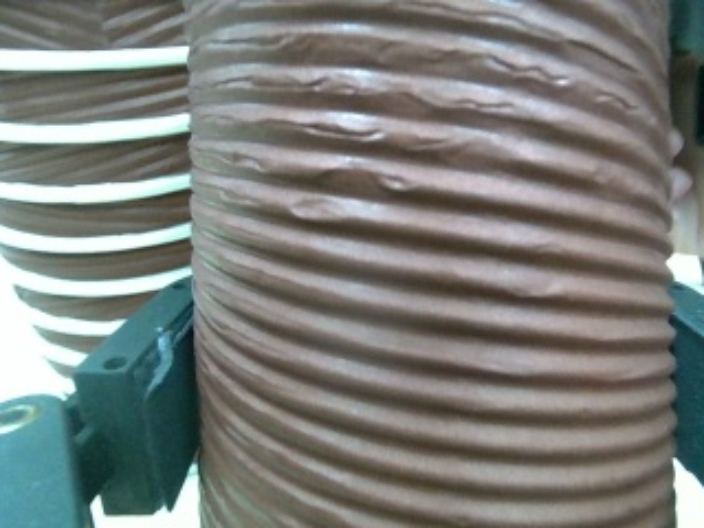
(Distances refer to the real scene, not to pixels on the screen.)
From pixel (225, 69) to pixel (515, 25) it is 0.036 metres.
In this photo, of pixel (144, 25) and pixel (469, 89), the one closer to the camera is pixel (469, 89).
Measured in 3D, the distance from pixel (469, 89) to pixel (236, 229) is 0.033 metres.
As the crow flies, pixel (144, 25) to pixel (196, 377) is 0.082 metres.
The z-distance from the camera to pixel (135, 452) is 0.066 metres.
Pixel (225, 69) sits 0.062 metres from the camera.
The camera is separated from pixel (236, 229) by 0.062 metres.
